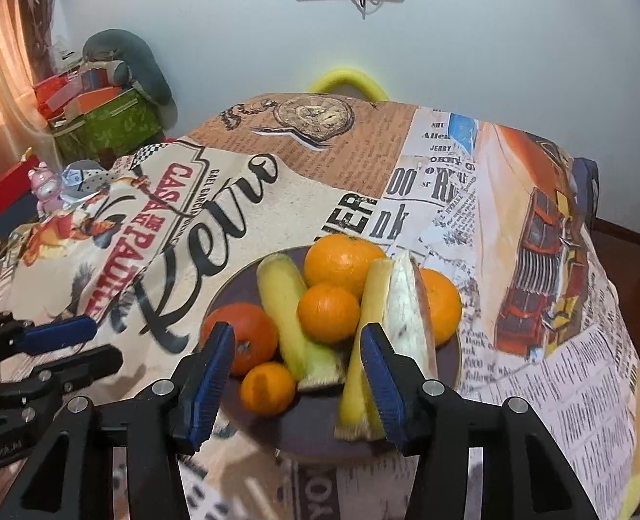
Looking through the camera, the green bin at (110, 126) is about one hundred three centimetres away.
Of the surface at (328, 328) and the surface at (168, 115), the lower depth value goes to the surface at (328, 328).
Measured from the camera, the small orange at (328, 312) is seventeen centimetres away.
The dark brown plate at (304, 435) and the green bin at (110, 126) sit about one hundred forty-eight centimetres from each other.
